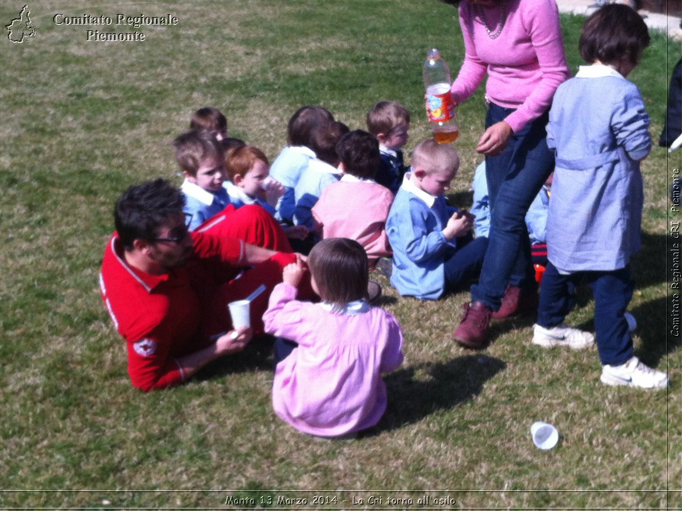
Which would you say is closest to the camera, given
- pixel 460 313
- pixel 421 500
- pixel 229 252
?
pixel 421 500

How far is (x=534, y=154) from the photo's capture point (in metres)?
4.31

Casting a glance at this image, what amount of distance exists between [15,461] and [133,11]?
43.3 ft

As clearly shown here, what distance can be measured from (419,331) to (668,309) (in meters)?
1.61

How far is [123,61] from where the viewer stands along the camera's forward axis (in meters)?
12.5

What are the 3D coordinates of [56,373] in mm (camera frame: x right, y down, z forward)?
(-1584, 655, 4402)

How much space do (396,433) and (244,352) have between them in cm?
115

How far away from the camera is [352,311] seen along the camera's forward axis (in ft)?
12.1

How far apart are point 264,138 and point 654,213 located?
13.9 ft

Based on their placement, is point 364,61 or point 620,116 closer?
point 620,116

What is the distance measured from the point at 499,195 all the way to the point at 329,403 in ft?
5.26

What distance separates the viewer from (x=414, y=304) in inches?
208

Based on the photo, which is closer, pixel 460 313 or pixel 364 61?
pixel 460 313

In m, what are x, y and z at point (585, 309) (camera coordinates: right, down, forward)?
(1.57, 0.35, 5.08)

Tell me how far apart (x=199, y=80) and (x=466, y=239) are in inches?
269

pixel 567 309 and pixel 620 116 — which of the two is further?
pixel 567 309

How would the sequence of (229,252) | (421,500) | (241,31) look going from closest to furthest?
1. (421,500)
2. (229,252)
3. (241,31)

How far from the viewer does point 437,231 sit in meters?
5.29

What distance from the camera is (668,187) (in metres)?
7.00

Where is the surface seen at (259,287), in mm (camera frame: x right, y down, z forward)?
(-454, 179, 4414)

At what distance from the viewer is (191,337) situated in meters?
4.31

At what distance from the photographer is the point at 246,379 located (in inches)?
172

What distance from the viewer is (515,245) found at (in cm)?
454
